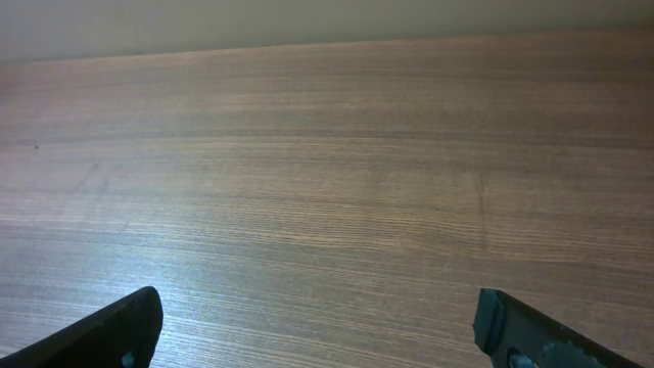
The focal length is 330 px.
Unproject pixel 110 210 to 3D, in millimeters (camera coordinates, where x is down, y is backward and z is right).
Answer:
(32, -388, -251)

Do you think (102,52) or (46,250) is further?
(102,52)

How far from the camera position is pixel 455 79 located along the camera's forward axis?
0.45 meters

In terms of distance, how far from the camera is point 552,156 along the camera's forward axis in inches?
13.80

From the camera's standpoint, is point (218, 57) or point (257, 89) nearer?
point (257, 89)

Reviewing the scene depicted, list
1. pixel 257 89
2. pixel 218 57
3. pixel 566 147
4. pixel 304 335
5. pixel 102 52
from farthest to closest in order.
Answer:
pixel 102 52
pixel 218 57
pixel 257 89
pixel 566 147
pixel 304 335

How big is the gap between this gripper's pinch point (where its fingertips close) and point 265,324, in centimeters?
21.0

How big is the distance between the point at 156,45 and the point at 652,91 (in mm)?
763

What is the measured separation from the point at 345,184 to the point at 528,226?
18.0cm

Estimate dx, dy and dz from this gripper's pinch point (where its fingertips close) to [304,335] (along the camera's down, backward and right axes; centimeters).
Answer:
(9.0, -17.6, -1.6)

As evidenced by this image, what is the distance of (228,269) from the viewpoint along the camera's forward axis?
31.8 cm

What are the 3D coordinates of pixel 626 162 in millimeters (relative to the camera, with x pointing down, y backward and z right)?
(-21, -333, 308)

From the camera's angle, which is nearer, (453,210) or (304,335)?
(304,335)

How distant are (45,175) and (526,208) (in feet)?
1.93

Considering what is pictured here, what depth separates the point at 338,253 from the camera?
0.31m

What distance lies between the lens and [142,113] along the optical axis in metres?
0.51

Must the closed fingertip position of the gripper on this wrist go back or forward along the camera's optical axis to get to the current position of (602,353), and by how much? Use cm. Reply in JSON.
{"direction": "back", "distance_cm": 3.4}

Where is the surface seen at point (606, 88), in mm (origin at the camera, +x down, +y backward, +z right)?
(-117, -404, 349)

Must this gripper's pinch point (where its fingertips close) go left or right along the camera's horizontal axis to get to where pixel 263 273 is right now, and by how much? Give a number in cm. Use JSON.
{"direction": "left", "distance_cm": 5.7}

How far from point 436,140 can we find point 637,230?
7.72 inches

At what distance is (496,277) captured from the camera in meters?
0.28

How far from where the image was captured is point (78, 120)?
0.52 metres

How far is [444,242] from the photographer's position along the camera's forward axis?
12.02 inches

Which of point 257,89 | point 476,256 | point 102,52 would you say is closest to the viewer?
point 476,256

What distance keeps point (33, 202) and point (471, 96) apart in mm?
576

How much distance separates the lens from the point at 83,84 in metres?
0.59

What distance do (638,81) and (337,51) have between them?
0.40 meters
